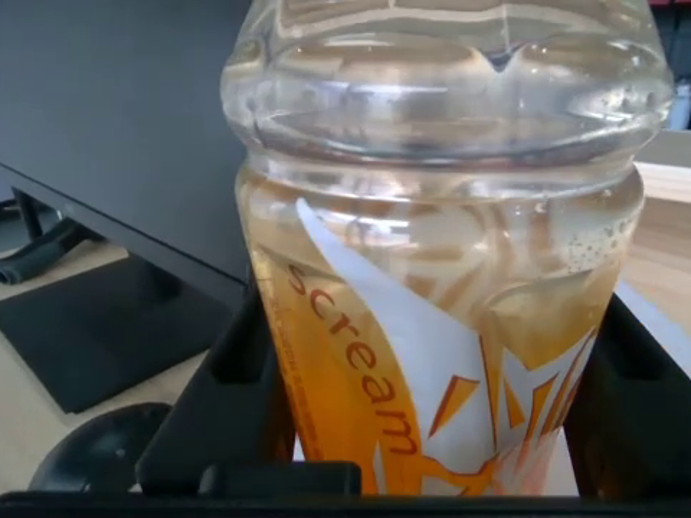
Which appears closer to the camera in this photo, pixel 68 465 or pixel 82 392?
pixel 68 465

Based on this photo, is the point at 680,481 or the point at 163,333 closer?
the point at 680,481

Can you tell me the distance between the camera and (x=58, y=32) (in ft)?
1.256

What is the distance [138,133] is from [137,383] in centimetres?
18.6

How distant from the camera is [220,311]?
17.10 inches

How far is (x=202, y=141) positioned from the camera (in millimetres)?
251

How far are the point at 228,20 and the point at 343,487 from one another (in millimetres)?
225

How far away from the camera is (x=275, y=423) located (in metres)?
0.080

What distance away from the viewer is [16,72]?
467mm

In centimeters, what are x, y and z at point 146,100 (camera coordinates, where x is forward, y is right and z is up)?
(28.9, -11.6, 9.4)

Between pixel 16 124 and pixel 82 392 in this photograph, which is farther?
pixel 16 124

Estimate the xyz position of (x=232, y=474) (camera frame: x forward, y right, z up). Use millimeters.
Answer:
(64, -15, -29)

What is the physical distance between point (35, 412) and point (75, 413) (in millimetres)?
33

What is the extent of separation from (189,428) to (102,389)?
32.8 cm

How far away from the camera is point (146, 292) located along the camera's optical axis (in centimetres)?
45.6

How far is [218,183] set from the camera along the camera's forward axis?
0.246 meters

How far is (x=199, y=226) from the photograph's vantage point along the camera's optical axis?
10.32 inches
